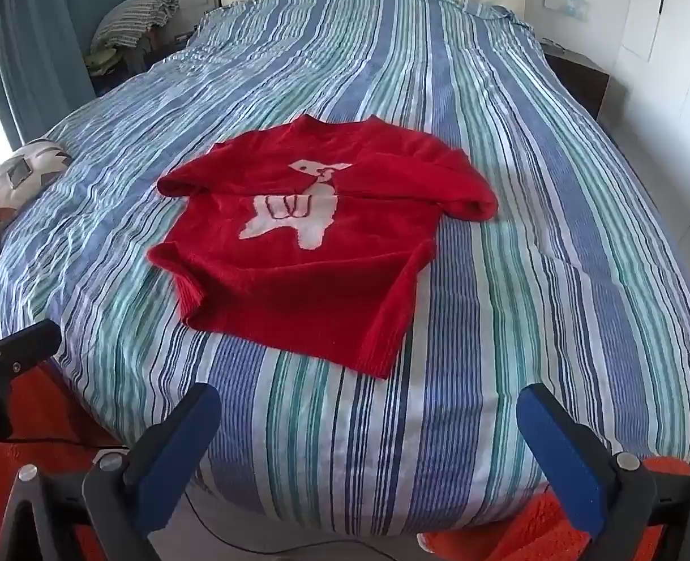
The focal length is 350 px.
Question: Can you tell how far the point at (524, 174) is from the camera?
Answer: 479 mm

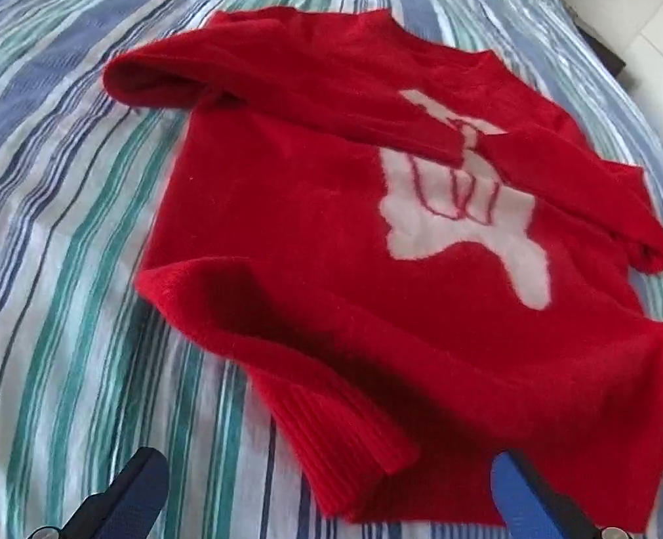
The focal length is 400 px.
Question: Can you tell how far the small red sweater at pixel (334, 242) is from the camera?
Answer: 200 mm

